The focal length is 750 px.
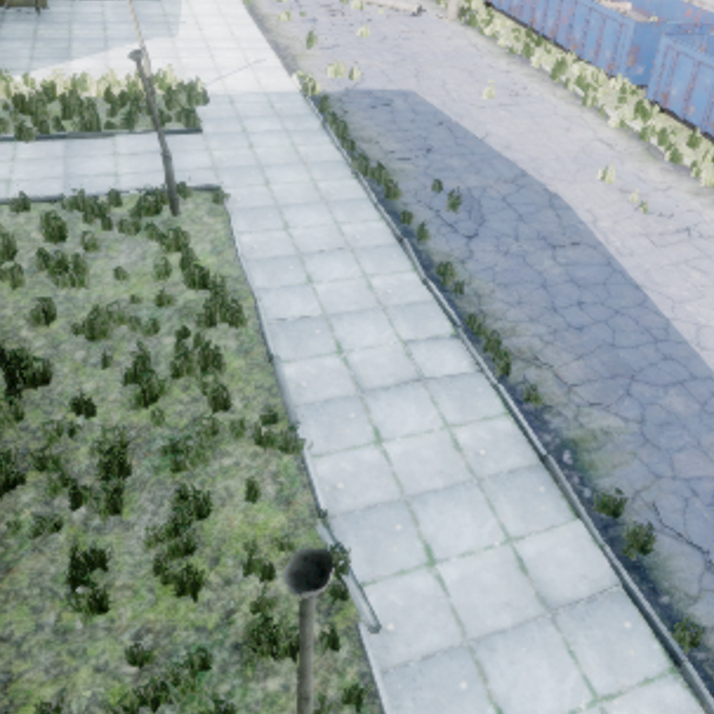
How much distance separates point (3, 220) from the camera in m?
14.9

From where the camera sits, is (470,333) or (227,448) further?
(470,333)

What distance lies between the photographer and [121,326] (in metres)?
12.5

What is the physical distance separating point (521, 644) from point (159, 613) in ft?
12.5

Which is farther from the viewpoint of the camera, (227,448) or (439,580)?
(227,448)

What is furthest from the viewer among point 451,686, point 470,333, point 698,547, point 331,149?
point 331,149

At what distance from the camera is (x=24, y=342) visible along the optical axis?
12.1 meters

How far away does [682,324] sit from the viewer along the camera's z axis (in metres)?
13.1

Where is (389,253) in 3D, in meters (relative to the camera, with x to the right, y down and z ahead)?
(0.69, -2.07, 14.55)

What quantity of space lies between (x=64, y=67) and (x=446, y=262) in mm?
14229

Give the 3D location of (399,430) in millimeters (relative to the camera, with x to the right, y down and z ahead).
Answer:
(657, 948, 10896)

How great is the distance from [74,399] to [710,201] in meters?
14.4

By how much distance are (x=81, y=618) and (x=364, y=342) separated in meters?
5.54

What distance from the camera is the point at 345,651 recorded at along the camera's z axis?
845cm

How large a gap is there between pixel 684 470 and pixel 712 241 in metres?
7.32

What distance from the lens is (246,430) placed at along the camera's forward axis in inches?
427

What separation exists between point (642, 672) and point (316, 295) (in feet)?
25.2

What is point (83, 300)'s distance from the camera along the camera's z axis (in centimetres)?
1300

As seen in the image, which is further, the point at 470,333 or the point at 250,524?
the point at 470,333

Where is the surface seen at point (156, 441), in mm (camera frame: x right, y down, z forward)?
(-2530, 999, 10643)

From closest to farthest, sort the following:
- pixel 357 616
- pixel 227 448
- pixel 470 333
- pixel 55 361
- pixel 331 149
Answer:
pixel 357 616, pixel 227 448, pixel 55 361, pixel 470 333, pixel 331 149

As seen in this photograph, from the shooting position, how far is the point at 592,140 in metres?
19.8

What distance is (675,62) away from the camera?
68.0 ft
